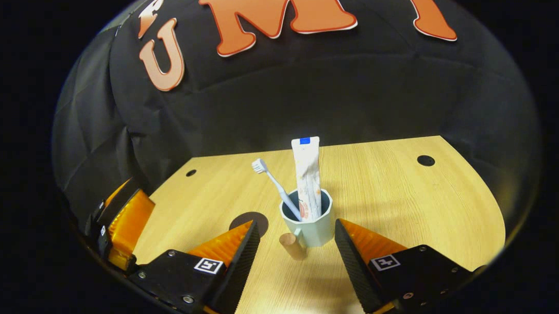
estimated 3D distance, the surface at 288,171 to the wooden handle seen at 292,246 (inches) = 11.6
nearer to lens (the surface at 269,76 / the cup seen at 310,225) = cup seen at 310,225
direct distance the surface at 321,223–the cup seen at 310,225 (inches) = 0.6
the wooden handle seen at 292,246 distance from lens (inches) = 6.6
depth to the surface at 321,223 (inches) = 7.7
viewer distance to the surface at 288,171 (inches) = 17.8
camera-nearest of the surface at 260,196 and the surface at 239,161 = surface at 260,196
